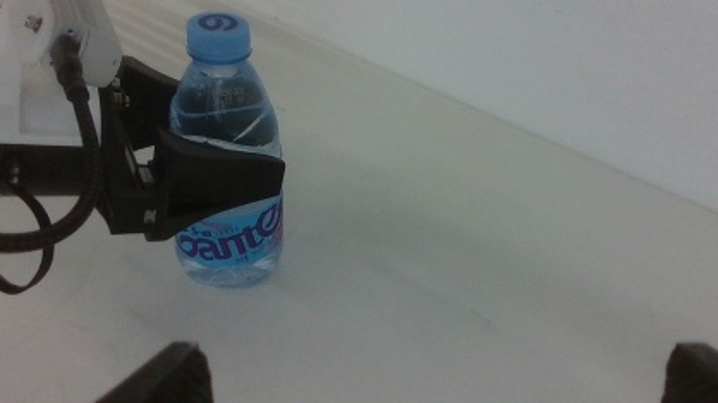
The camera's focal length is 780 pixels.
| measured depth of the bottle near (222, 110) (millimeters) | 399 |
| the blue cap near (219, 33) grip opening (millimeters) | 30 |
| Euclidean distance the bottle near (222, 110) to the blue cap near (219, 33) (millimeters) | 41 |
